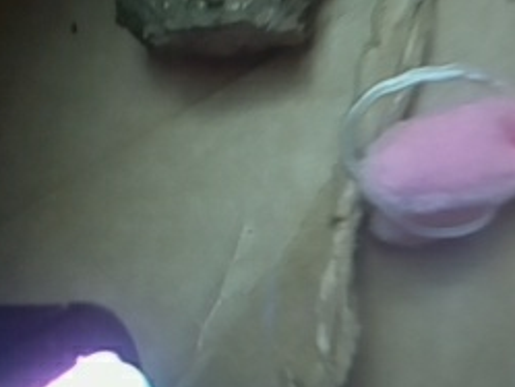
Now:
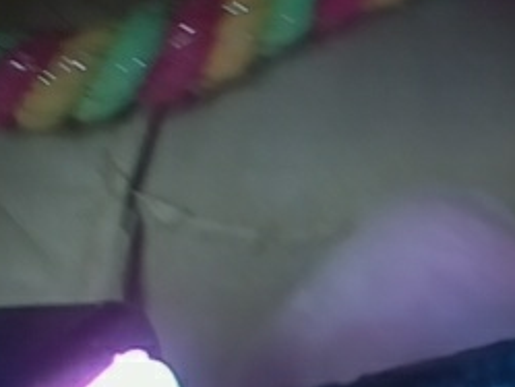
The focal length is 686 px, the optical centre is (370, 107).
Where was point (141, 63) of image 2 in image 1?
out of view
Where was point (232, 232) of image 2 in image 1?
out of view
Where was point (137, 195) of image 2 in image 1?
out of view
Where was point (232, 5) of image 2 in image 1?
out of view
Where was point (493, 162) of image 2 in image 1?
out of view
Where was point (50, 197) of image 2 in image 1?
out of view
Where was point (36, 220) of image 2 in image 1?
out of view
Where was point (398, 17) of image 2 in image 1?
out of view
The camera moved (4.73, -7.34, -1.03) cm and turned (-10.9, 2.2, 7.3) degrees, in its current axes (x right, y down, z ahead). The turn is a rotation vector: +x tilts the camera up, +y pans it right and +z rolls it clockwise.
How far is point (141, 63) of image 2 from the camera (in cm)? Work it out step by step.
Same point in image 1: out of view, so can't triangulate
Estimated depth: about 11.3 cm
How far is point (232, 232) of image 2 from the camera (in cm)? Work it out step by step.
Same point in image 1: out of view, so can't triangulate
Estimated depth: about 13.2 cm
